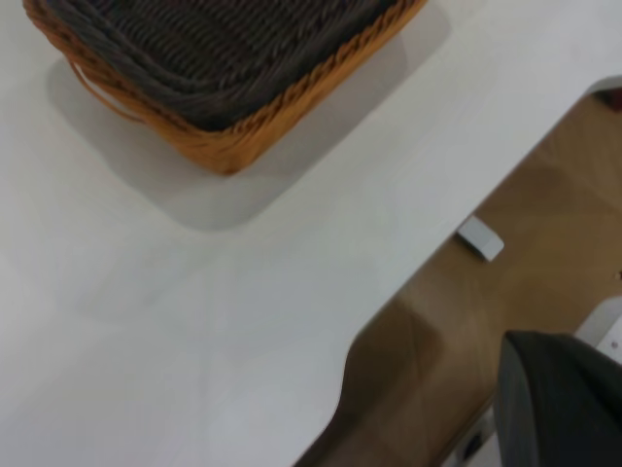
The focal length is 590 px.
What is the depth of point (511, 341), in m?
0.120
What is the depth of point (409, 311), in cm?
142.9
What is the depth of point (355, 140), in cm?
51.5
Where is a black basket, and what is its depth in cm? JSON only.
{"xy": [224, 49], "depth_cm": 48.7}
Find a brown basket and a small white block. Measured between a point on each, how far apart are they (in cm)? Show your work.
Brown basket: at (243, 146), depth ≈ 38.7 cm
Small white block: at (479, 239), depth ≈ 150.3 cm
Difference across the image ≈ 46.0 cm
Depth difference = 150.3 − 38.7 = 111.6 cm
Straight-line distance = √(difference across the image² + depth difference²) = √(46.0² + 111.6²) = 120.7 cm
